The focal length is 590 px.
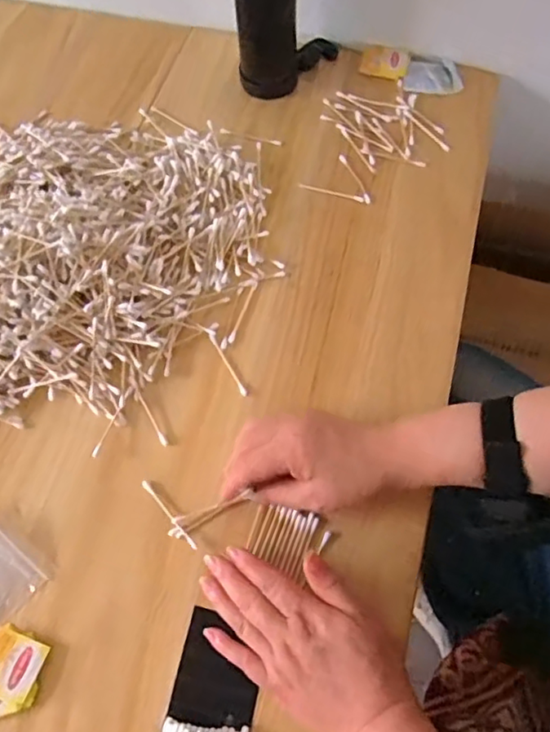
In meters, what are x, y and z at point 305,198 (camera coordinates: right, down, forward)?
(0.033, -0.179, 0.625)

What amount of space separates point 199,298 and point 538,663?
42.9 centimetres

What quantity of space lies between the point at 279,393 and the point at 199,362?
0.081m

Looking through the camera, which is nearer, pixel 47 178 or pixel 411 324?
pixel 411 324

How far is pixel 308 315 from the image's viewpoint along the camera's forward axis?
1.828ft

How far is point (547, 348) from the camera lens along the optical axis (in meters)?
0.807

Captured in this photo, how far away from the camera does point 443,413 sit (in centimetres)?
43.2

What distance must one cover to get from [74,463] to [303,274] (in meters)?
0.277

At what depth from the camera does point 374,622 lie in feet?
1.304

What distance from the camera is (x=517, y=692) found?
1.555ft

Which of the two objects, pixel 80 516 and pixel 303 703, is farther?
pixel 80 516

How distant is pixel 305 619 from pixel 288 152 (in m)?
0.482

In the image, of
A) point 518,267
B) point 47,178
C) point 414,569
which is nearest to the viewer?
point 414,569

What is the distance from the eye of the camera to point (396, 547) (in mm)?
463

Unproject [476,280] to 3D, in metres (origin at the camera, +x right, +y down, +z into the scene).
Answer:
(0.269, -0.115, 0.780)

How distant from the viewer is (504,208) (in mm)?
816

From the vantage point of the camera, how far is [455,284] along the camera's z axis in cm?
57.8

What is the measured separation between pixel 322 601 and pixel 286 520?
7.9 cm

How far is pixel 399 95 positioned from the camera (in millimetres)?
687

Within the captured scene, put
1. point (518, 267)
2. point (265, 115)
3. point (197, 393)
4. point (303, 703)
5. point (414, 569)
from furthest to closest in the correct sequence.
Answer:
point (518, 267) > point (265, 115) > point (197, 393) > point (414, 569) > point (303, 703)

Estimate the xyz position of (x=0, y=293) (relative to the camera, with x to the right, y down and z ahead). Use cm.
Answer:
(-24.9, -6.5, 53.1)

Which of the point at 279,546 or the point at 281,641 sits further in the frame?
the point at 279,546

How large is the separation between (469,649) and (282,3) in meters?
0.652
